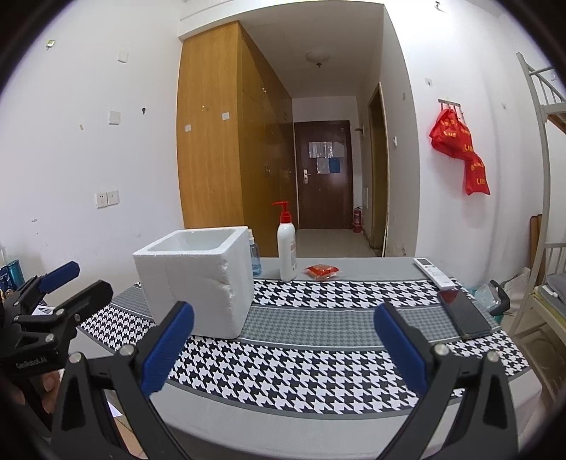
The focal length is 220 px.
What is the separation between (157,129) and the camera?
4.310 feet

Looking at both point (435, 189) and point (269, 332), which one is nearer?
point (269, 332)

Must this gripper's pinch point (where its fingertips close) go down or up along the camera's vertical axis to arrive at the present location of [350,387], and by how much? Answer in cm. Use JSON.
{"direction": "down", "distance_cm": 15.8}

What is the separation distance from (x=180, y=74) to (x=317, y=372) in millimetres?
2245

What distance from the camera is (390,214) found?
1959 millimetres

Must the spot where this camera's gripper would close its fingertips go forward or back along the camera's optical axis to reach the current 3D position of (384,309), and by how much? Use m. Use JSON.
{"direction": "back", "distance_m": 0.031}

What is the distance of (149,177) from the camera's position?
1.32 metres

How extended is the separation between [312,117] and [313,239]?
2.25 meters

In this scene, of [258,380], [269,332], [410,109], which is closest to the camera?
[258,380]

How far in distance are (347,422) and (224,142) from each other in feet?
5.62

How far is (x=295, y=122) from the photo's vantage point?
3.62 m

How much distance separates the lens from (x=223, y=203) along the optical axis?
64.53 inches

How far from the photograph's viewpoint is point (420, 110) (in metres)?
1.03

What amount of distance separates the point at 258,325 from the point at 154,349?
0.34 meters

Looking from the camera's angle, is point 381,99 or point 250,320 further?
point 381,99

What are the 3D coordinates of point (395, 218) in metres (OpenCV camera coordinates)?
(1.028, -0.206, 1.795)

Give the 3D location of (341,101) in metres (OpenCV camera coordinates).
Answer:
(1.071, -2.592, 3.324)

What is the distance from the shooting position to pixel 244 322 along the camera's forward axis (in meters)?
0.39

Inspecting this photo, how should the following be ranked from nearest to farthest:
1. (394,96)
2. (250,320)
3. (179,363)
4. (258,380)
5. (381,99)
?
(258,380)
(179,363)
(250,320)
(394,96)
(381,99)

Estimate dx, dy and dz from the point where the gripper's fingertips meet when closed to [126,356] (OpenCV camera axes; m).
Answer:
(-0.061, 0.007, -0.072)

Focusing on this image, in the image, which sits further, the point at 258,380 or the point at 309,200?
the point at 309,200

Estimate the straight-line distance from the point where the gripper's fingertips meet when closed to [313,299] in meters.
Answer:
0.35

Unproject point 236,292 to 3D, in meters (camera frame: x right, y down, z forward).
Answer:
(-0.079, 0.087, 0.354)

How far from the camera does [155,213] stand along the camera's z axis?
4.637 ft

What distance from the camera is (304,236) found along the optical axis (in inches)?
146.94

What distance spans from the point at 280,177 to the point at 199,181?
136.4 cm

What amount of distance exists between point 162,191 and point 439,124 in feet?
6.71
